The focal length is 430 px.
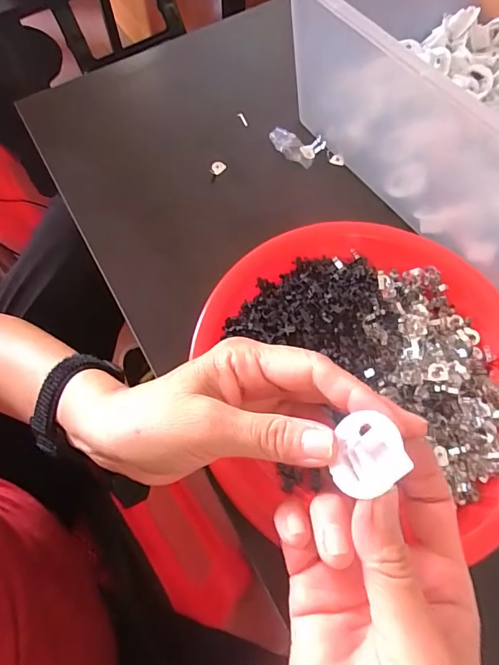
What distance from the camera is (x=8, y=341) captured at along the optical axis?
31.4 centimetres

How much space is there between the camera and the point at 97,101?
1.323ft

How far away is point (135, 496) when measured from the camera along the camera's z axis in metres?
0.30

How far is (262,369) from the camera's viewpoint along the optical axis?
0.21 m

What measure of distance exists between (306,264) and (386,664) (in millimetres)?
239

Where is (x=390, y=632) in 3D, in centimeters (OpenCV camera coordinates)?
(4.8, 10.2, 16.7)

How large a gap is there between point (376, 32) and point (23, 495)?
457 mm

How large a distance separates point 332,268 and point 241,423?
0.591ft

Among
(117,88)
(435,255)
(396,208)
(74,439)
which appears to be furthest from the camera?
(117,88)

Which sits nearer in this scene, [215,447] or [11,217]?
[215,447]

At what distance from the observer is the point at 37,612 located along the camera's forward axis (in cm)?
31.6

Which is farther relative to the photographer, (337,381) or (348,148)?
(348,148)

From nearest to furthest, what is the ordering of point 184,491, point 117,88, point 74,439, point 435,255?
point 74,439
point 435,255
point 117,88
point 184,491

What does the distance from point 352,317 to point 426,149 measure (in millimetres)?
175

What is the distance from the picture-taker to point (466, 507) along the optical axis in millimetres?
288

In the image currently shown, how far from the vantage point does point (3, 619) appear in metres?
0.28

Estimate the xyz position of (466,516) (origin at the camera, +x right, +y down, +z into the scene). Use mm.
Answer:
(131, 109, 284)

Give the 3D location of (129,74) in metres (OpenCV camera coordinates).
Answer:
(-0.126, -0.272, 0.413)

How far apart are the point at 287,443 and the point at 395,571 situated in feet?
0.19

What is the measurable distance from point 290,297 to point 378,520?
0.579 feet

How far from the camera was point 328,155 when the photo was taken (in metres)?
0.39

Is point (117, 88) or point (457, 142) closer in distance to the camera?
point (457, 142)

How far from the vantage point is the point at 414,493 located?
214 mm
